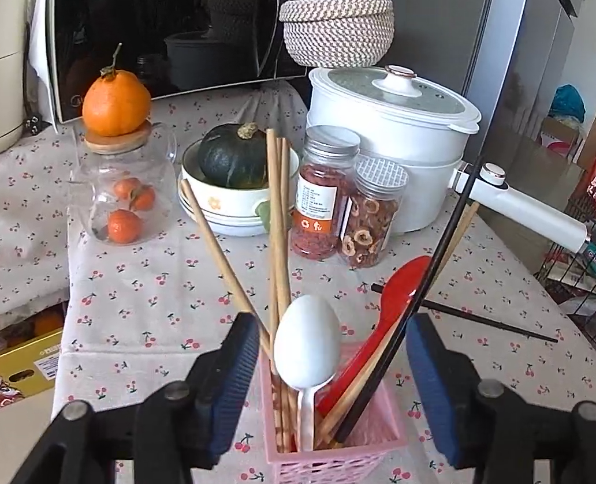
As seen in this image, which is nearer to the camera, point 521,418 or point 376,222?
point 521,418

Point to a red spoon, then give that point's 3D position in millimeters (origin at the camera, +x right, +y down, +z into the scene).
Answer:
[394,297], at (57, 34, 206)

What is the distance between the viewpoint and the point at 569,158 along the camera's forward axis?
197.1 centimetres

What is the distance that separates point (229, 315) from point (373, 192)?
0.19m

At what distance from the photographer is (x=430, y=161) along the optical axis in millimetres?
386

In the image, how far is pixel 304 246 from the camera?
1.356 ft

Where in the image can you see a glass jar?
(122,193)

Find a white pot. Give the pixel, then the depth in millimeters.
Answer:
(394, 141), 369 millimeters

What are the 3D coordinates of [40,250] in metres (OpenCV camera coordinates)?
(-0.417, 0.017, 0.461)

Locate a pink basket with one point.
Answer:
[336, 454]

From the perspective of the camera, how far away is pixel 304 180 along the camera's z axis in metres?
0.37

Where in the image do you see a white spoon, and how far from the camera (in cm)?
(307, 343), 15.3 cm

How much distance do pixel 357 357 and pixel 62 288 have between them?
523 mm

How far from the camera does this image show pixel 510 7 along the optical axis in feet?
1.42

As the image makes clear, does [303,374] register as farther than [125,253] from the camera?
No

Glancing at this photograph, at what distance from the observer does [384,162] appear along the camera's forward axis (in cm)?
37.9

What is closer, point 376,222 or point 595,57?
point 376,222

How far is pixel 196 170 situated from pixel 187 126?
0.21m

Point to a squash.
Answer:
[232,182]

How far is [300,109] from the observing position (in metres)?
0.72

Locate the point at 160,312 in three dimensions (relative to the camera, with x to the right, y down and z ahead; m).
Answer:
(-0.138, 0.071, 0.332)

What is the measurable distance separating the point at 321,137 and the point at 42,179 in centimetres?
42.3

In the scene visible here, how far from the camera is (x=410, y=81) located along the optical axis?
1.345 feet
